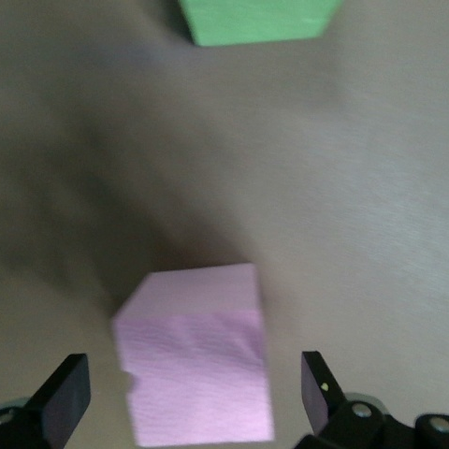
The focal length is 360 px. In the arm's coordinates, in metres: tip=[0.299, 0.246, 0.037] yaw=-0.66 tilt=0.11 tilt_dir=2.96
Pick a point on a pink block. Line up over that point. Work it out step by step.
Pink block: pixel (190, 327)
Going straight down, the gripper lands at: (196, 357)
Error right in the image ≈ 0.002 m
Error up in the image ≈ 0.024 m
Image right, in the arm's axes = (cos(yaw), sin(yaw)) = (cos(-0.66), sin(-0.66)) = (0.790, -0.613)
Image up, in the arm's axes = (-sin(yaw), cos(yaw)) = (0.613, 0.790)
Move = error right · image right + error up · image up = 0.002 · (0.790, -0.613) + 0.024 · (0.613, 0.790) = (0.016, 0.018) m
New position = tip + move = (0.299, 0.246) + (0.016, 0.018) = (0.315, 0.264) m
Distance to move = √(0.016² + 0.018²) = 0.024 m
Lined up to begin with (within 0.02 m)? 0.024 ≥ 0.02, so no
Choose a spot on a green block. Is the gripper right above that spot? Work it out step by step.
Green block: pixel (219, 22)
Going straight down, the gripper lands at: (196, 357)
Error right in the image ≈ 0.010 m
Error up in the image ≈ 0.145 m
Image right, in the arm's axes = (cos(yaw), sin(yaw)) = (cos(-0.66), sin(-0.66)) = (0.790, -0.613)
Image up, in the arm's axes = (-sin(yaw), cos(yaw)) = (0.613, 0.790)
Move = error right · image right + error up · image up = 0.010 · (0.790, -0.613) + 0.145 · (0.613, 0.790) = (0.097, 0.108) m
New position = tip + move = (0.299, 0.246) + (0.097, 0.108) = (0.396, 0.354) m
Distance to move = √(0.097² + 0.108²) = 0.145 m
Lined up (within 0.02 m)? 0.145 ≥ 0.02, so no
